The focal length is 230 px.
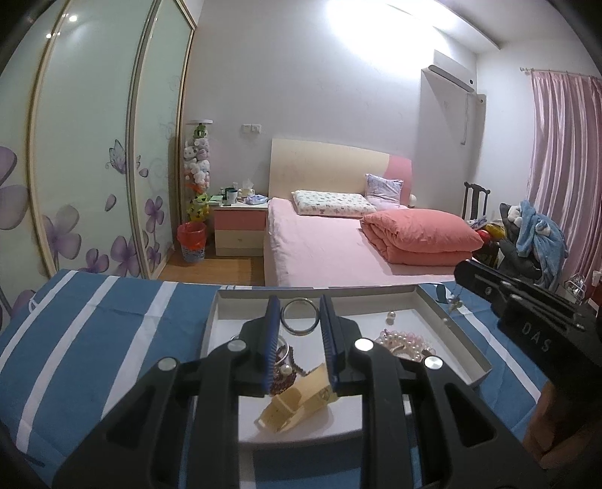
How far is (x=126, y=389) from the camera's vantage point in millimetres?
155

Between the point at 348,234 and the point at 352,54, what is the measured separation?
72.89 inches

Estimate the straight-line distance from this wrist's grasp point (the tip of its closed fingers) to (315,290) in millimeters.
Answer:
196

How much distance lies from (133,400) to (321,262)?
1.097 metres

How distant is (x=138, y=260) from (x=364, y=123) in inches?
89.46

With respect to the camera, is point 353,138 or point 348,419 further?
point 353,138

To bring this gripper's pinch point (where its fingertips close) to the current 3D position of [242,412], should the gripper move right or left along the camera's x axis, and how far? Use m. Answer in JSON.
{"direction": "left", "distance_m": 0.055}

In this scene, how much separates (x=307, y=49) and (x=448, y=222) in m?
1.957

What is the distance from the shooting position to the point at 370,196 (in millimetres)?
2105

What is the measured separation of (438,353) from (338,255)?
0.977 meters

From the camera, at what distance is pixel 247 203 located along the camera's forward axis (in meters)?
1.868

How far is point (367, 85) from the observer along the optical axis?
1834 mm

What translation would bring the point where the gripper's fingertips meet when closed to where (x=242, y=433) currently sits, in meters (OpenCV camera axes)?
(-0.051, 0.133, 0.020)

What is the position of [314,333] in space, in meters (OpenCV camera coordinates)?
(0.019, 0.115, 0.286)

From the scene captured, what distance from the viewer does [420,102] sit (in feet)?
6.422

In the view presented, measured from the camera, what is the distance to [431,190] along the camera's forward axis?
93.97 inches

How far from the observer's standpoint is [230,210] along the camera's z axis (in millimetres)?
1803

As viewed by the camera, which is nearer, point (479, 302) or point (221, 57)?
point (479, 302)

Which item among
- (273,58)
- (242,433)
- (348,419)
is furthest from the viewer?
(273,58)

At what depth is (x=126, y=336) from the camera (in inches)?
8.70

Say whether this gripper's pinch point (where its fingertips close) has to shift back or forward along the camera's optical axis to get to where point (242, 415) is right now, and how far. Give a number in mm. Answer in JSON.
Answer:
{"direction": "forward", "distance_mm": 38}

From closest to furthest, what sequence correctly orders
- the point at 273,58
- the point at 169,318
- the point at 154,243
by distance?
the point at 169,318, the point at 154,243, the point at 273,58

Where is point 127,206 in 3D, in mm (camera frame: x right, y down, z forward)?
(-1051, -239, 1106)

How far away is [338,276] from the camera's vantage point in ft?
3.370

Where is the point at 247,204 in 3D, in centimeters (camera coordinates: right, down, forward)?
(-43.6, -33.8, 185.3)

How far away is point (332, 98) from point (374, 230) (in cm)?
137.1
